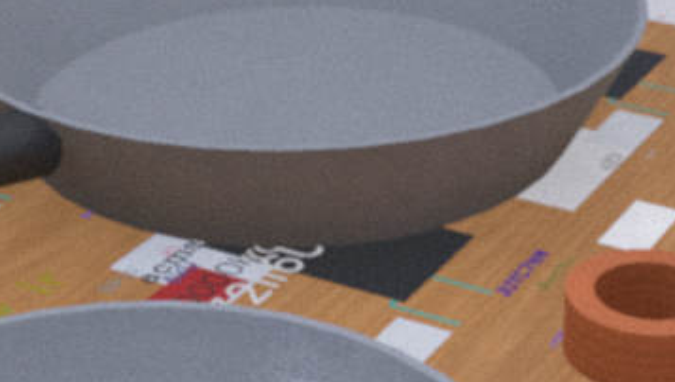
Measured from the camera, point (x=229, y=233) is 584 mm away.
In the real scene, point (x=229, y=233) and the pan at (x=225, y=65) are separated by 134 mm, point to point.
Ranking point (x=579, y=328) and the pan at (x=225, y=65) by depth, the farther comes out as the pan at (x=225, y=65).
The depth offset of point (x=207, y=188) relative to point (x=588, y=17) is -114 mm.
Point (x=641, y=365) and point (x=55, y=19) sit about 293 mm from each other.
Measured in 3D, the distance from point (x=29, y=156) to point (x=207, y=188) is 53 mm.
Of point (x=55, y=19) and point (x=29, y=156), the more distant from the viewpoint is point (x=55, y=19).
